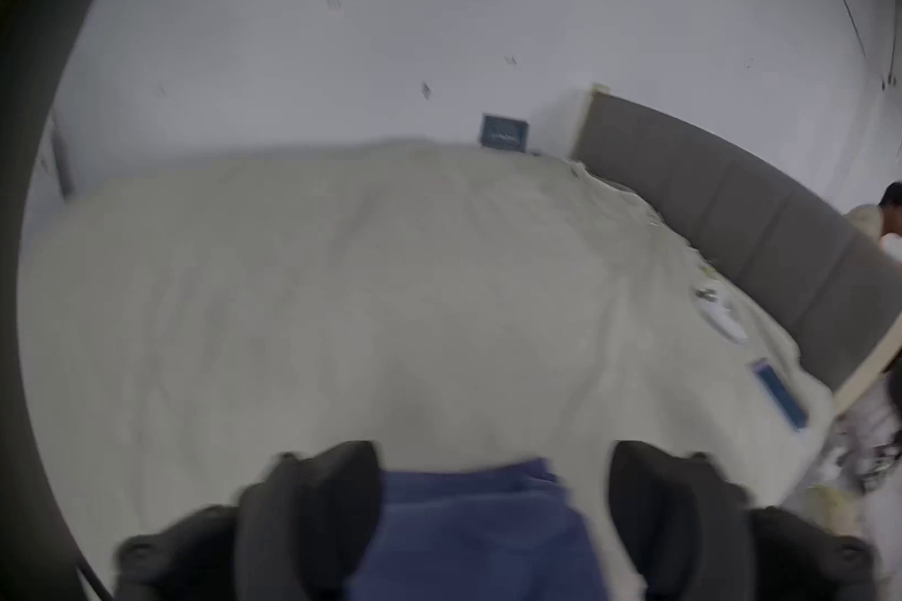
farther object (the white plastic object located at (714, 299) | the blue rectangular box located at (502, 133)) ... The blue rectangular box.
